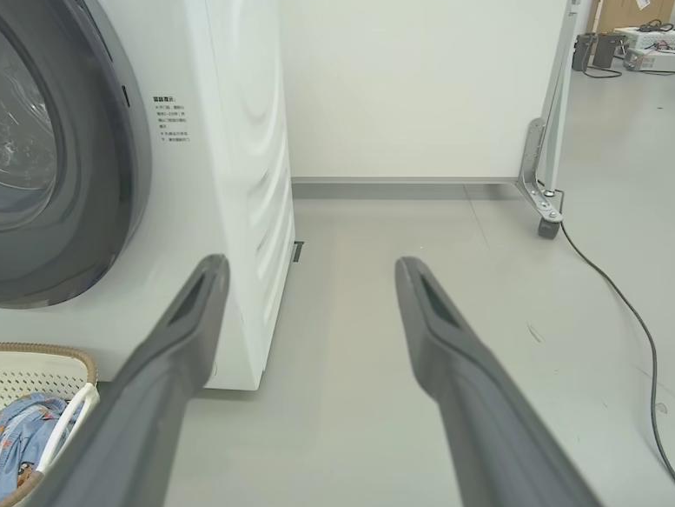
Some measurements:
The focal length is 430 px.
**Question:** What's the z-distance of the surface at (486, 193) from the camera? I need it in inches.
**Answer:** 47.8 inches or so.

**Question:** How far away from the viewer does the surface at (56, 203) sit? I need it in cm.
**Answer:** Around 42.5 centimetres.

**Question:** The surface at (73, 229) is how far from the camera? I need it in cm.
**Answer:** 42.3 centimetres.

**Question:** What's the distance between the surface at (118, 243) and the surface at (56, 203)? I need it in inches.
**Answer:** Best guess: 3.3 inches.

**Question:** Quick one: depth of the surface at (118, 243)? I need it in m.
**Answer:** Somewhere near 0.419 metres.

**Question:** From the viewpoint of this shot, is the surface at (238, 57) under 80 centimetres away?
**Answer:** Yes

